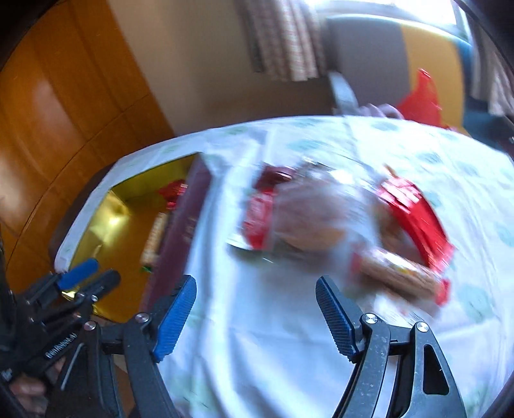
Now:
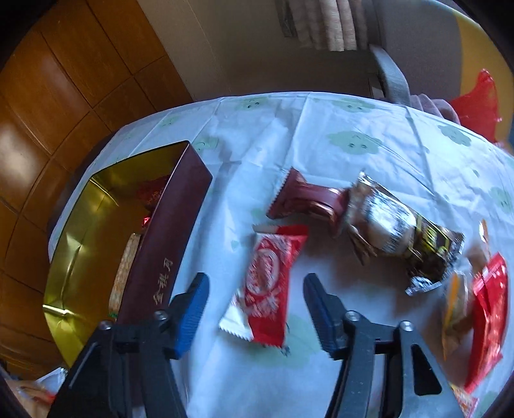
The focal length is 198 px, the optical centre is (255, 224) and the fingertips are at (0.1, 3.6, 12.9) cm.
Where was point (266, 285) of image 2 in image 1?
[258, 218]
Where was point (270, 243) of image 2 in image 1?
[258, 198]
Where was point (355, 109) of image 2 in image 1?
[305, 125]
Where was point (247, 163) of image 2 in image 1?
[236, 166]
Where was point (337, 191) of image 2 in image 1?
[294, 168]
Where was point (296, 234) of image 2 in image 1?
[272, 193]
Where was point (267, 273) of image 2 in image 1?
[258, 212]
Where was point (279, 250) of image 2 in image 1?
[263, 200]
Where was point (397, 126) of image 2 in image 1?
[335, 130]
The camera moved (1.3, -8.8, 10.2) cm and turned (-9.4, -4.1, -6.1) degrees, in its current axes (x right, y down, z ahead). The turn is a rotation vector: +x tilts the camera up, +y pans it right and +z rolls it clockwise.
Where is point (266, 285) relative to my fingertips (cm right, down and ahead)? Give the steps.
Match in image 1: (258, 218)
Lens distortion: small
With the camera's turn undone = (258, 218) rotated by (9.4, 4.1, 6.1) degrees = (275, 186)
Shift in y = 186 - 285 = -99 px
Pixels from centre = 186 - 224 = -38 px
Depth = (focal length × move down - pixels from centre × move ahead) / shift = (198 × (-8.8) - (-38) × 10.2) / (-99) = (-1742.4 - (-387.6)) / (-99) = -1354.8 / (-99) = 13.7 cm
Right of the camera ≈ 0.8 cm
Down from the camera ≈ 4.4 cm
From the fingertips = (right, down, depth) - fingertips = (0.8, 4.4, 13.7) - (0.1, 3.6, 12.9) = (0.7, 0.8, 0.8) cm
Between the fingers? yes
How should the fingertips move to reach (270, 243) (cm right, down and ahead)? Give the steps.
Match in image 1: (258, 198)
Lens distortion: small
With the camera's turn undone = (258, 198) rotated by (9.4, 4.1, 6.1) degrees = (277, 165)
Shift in y = 165 - 243 = -78 px
Pixels from centre = 165 - 224 = -59 px
Depth = (focal length × move down - pixels from centre × move ahead) / shift = (198 × (-8.8) - (-59) × 10.2) / (-78) = (-1742.4 - (-601.8)) / (-78) = -1140.6 / (-78) = 14.6 cm
Right of the camera = (x - centre x) × depth / focal length = (270 - 255) × 14.6 / 198 = 1.1 cm
Down from the camera = (y - centre y) × depth / focal length = (243 - 224) × 14.6 / 198 = 1.4 cm
From the fingertips = (right, down, depth) - fingertips = (1.1, 1.4, 14.6) - (0.1, 3.6, 12.9) = (1.0, -2.2, 1.7) cm
Between the fingers? no
